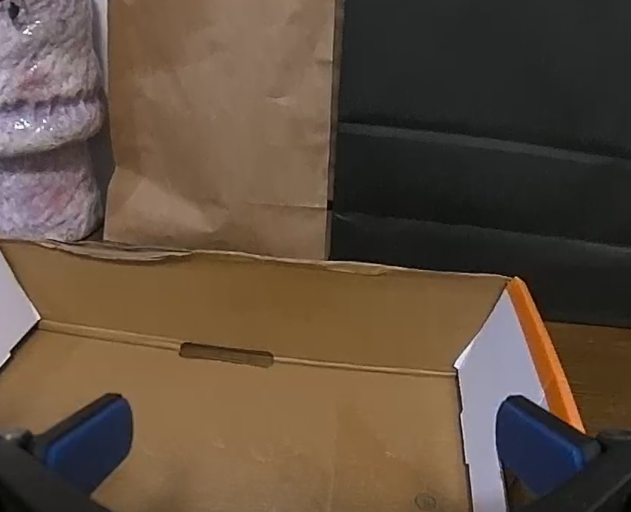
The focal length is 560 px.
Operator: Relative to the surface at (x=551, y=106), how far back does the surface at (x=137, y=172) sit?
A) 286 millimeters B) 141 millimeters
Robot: B
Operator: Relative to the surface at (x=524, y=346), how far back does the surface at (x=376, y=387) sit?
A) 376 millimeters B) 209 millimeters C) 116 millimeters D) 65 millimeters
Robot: D
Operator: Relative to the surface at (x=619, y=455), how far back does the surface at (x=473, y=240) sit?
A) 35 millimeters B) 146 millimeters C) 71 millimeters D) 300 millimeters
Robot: D
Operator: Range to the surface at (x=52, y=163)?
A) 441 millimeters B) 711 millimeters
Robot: A
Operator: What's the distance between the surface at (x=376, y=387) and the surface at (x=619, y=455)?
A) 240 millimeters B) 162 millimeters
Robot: A
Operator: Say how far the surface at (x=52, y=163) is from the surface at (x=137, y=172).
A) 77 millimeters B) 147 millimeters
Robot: A
